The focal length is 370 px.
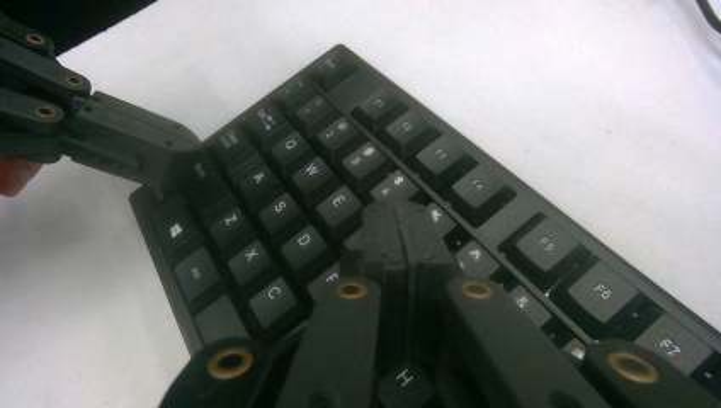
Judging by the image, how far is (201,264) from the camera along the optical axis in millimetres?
141

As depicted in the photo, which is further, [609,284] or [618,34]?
[618,34]

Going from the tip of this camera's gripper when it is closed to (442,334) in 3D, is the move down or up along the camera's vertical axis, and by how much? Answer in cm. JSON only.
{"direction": "down", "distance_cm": 2.0}

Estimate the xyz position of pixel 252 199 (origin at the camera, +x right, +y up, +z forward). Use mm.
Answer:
(-43, 2, 148)

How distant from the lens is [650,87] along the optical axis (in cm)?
15.8

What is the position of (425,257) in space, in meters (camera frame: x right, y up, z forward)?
(0.014, -0.011, 0.076)

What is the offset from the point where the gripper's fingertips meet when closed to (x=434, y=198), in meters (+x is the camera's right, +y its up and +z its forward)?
(0.018, 0.009, 0.019)

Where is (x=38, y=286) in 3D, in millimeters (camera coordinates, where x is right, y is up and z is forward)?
(-154, -39, 175)

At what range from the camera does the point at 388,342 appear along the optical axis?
0.259 ft

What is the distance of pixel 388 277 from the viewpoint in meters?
0.075

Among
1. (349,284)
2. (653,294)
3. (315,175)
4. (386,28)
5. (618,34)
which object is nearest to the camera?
(349,284)

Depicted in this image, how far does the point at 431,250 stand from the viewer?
0.260 feet

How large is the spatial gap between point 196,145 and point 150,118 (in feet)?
0.066

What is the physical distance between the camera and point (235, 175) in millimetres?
157

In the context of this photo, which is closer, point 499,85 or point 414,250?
point 414,250

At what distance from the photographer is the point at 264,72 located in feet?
0.719

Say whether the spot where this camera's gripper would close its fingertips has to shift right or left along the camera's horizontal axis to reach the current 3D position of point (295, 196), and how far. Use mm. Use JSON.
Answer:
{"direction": "left", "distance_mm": 35}

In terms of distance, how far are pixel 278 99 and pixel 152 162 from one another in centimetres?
6.2

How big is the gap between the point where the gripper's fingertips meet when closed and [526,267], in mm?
44

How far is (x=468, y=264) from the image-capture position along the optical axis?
0.115 metres

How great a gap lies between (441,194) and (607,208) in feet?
0.208

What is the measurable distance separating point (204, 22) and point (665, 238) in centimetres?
28.9

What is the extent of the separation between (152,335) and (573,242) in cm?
16.0

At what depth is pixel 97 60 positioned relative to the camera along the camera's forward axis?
265 millimetres

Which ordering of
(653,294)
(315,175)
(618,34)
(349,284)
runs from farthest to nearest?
(618,34), (315,175), (653,294), (349,284)

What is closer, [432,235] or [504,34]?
[432,235]

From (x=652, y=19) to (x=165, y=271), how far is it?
247mm
